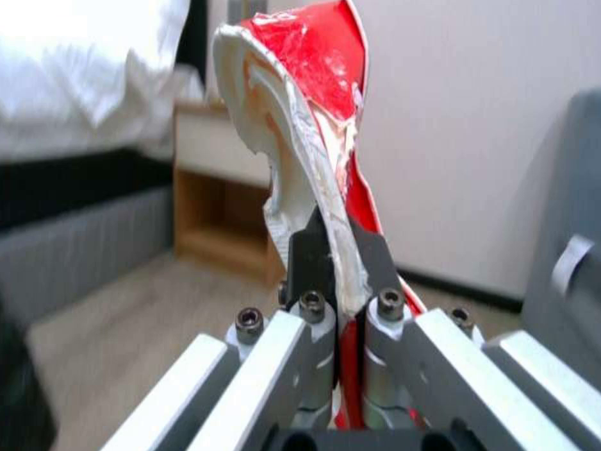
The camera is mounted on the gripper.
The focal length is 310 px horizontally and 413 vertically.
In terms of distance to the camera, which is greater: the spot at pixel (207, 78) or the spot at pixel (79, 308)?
the spot at pixel (207, 78)
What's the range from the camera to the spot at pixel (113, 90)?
813 mm
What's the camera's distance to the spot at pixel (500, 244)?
1068 mm
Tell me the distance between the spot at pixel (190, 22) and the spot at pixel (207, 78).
172 mm
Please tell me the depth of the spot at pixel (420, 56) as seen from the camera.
1076 mm
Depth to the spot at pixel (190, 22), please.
1283 mm
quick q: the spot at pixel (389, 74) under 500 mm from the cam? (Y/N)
N
